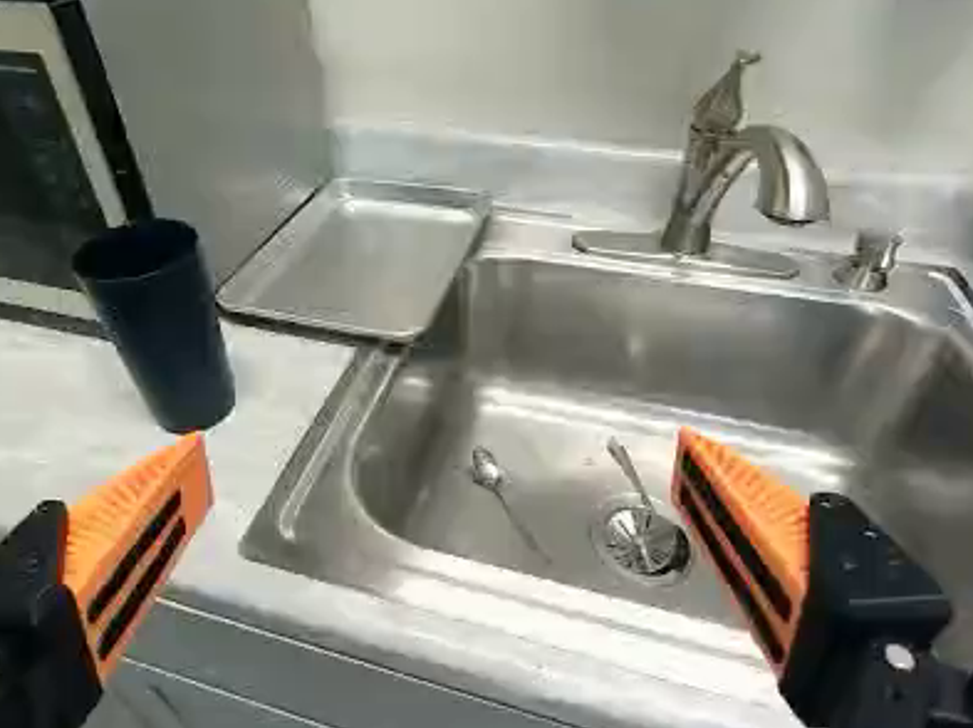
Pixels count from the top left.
Input: From the camera's view, to reach the dark blue cup, which way must the shallow metal tray at column 360, row 261 travel horizontally? Format: JSON
Output: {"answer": "left"}
Input: Looking at the shallow metal tray at column 360, row 261, would the dark blue cup have to come closer to the camera or go farther from it to end up there? Format: JSON
Output: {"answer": "farther"}
